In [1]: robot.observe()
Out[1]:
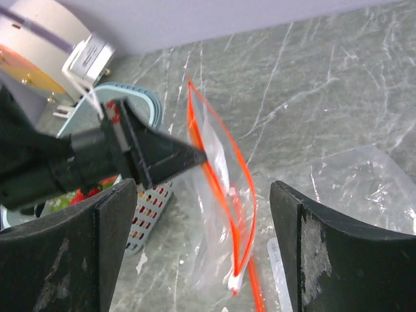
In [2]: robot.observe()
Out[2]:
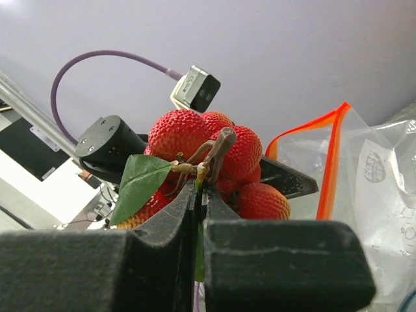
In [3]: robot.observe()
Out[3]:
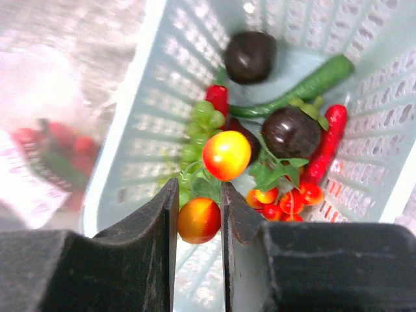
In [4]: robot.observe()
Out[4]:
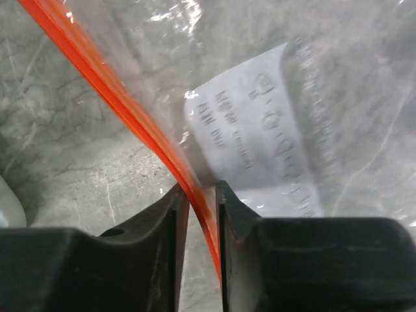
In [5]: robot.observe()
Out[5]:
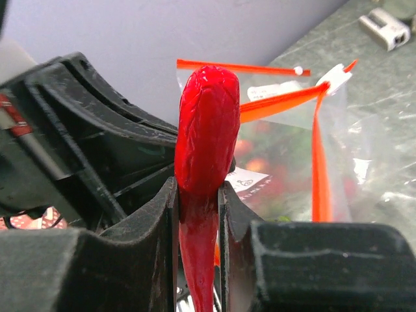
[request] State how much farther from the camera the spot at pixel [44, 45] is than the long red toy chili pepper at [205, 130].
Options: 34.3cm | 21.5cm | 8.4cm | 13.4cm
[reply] 34.3cm
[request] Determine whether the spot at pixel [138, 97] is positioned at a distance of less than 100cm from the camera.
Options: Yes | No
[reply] Yes
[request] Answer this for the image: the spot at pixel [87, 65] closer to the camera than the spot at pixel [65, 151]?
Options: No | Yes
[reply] No
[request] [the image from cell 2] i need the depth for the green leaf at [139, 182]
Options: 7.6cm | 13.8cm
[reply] 13.8cm
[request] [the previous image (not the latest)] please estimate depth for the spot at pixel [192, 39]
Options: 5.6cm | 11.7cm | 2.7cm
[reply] 11.7cm
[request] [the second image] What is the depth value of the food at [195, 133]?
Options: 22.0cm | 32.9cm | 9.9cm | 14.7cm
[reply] 14.7cm
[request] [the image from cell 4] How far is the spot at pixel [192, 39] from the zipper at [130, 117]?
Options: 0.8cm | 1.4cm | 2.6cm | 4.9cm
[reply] 4.9cm
